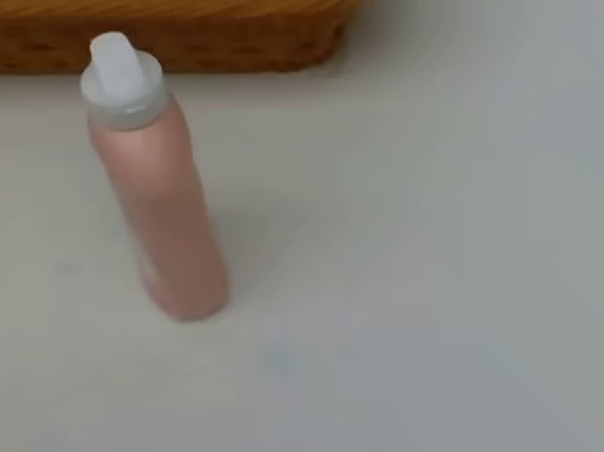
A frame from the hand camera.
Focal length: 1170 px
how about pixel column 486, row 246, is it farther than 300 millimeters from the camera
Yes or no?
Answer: yes
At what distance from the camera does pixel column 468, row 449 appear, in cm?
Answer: The camera is 41.5 centimeters from pixel column 468, row 449.
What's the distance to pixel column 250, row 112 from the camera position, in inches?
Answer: That's 21.3 inches.
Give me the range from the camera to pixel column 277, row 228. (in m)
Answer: Roughly 0.492 meters from the viewpoint.
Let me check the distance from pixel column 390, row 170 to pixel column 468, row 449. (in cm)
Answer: ~13.8 centimeters
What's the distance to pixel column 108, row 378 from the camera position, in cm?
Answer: Approximately 45.5 centimeters.
